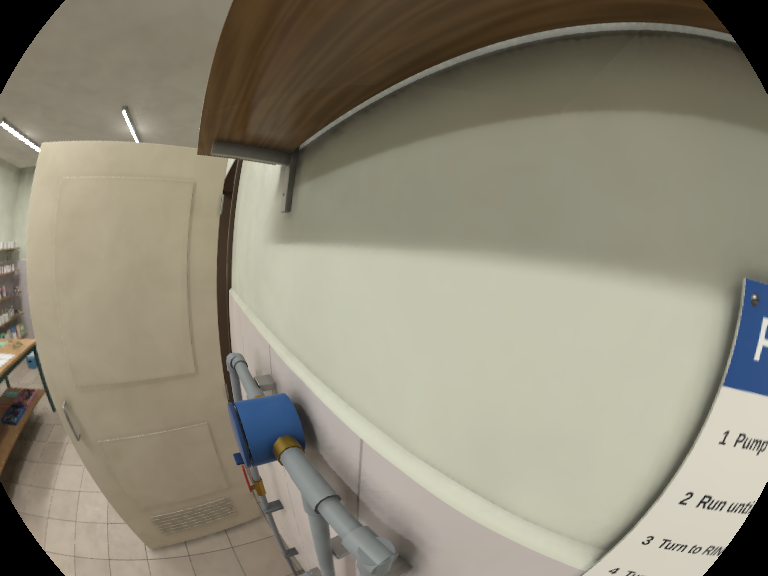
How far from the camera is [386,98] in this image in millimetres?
213

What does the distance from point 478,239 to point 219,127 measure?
34.5 cm

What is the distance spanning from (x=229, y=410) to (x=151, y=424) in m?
0.933

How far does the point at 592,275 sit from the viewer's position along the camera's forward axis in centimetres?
10.2

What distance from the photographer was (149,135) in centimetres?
177.9

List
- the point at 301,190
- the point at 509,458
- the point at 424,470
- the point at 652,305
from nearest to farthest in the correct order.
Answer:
1. the point at 652,305
2. the point at 509,458
3. the point at 424,470
4. the point at 301,190

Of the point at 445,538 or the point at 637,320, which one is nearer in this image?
the point at 637,320

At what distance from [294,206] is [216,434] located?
1.169m

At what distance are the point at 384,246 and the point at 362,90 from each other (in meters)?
0.156

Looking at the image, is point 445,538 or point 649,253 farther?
point 445,538

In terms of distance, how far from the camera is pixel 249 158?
12.98 inches

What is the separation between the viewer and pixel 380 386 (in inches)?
9.05

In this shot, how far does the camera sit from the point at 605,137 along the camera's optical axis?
0.280 ft

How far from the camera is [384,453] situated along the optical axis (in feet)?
0.693

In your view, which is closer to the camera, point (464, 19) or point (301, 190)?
point (464, 19)

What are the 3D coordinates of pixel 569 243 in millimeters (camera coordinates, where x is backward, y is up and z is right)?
(-111, 23, 98)

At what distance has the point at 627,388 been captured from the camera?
0.083 m

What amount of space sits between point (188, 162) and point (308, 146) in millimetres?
754

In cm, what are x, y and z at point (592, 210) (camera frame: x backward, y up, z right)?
(-9.9, 4.0, 10.8)

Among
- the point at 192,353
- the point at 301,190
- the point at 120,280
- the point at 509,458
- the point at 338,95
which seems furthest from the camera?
the point at 192,353

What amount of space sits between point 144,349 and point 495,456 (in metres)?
1.115

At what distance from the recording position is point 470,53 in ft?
0.452

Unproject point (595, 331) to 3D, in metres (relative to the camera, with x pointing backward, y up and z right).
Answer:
(-0.101, -0.022, 0.109)
